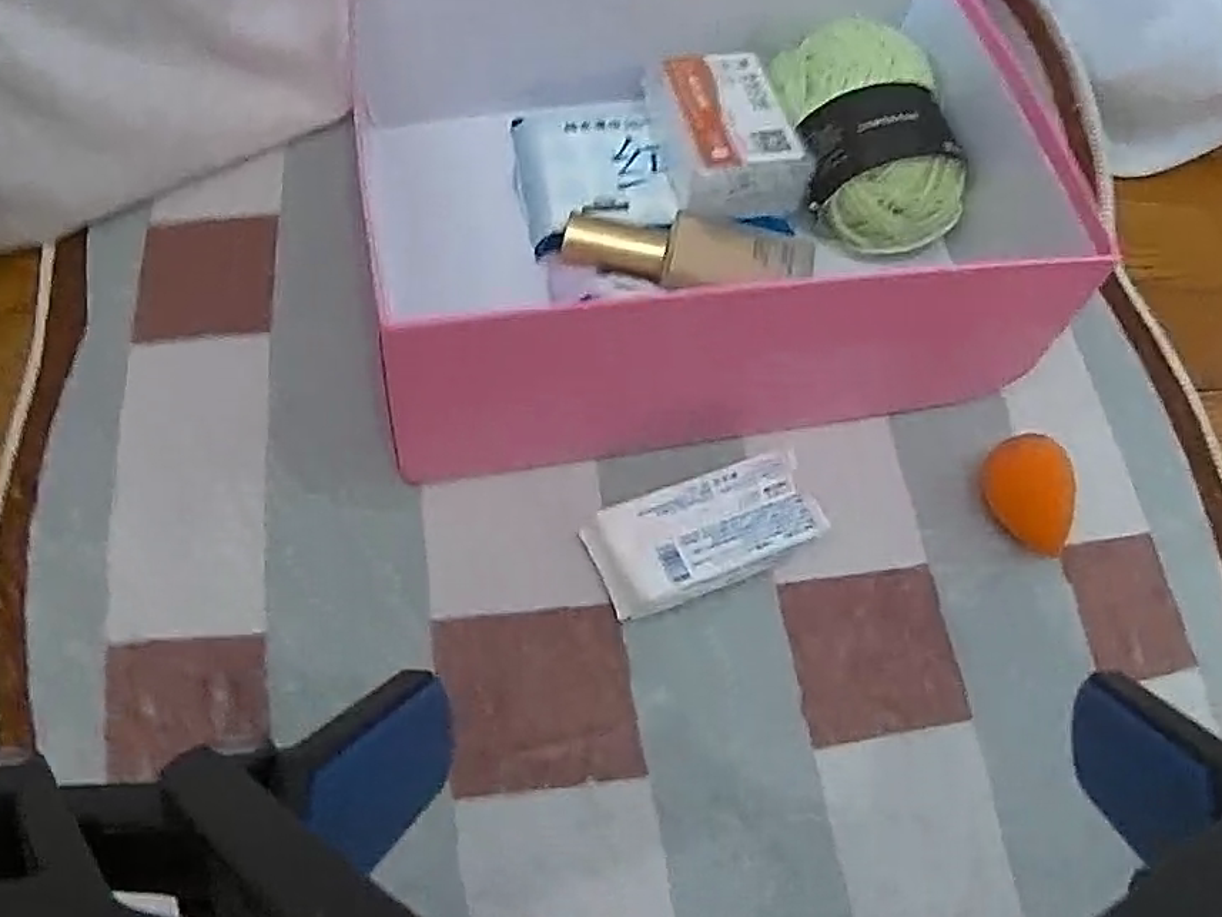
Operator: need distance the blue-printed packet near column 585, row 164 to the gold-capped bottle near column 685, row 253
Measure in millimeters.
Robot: 77 mm
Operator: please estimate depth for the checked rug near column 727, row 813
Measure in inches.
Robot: 14.4 in
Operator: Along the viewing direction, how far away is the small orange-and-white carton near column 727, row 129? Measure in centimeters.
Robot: 46.3 cm
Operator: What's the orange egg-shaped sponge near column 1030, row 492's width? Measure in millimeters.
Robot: 42 mm
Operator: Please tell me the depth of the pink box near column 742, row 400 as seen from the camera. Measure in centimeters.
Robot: 41.6 cm
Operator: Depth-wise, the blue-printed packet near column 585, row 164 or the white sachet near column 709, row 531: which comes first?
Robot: The white sachet
